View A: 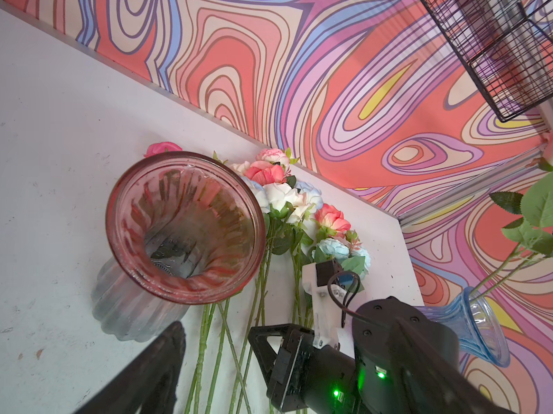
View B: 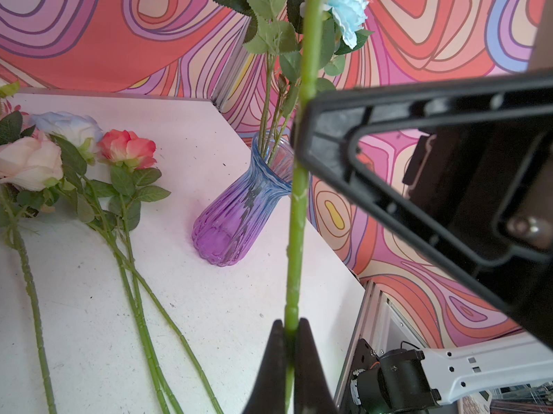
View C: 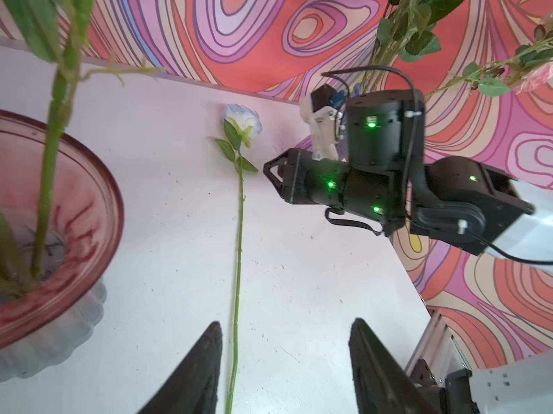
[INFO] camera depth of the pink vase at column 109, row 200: 12 centimeters
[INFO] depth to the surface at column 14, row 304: 10 centimeters
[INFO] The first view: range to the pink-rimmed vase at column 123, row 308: 21 centimeters
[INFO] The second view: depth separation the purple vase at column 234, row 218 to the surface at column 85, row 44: 8 centimeters
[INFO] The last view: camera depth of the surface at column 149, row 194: 35 centimeters
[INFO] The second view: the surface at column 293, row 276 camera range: 8 centimeters
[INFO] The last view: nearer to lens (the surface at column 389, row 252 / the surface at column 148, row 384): The surface at column 148, row 384
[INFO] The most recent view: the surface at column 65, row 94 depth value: 10 centimeters
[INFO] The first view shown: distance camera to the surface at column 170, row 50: 44 centimeters
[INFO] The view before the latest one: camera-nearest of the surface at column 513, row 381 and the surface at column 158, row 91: The surface at column 513, row 381
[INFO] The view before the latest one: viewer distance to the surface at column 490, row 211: 7 centimeters
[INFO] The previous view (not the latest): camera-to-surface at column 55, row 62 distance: 43 centimeters
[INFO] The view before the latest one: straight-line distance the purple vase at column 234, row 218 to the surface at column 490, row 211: 32 centimeters
